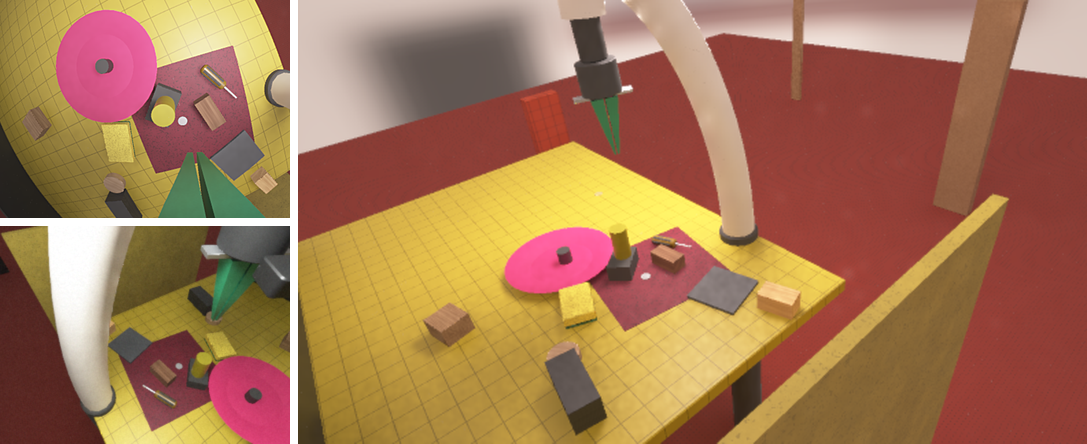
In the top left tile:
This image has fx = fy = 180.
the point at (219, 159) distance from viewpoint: 38.3 centimeters
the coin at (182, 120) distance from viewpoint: 37.6 centimeters
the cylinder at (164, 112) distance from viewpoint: 26.9 centimeters
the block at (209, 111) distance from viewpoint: 33.3 centimeters
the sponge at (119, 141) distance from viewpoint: 38.7 centimeters
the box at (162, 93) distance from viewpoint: 33.2 centimeters
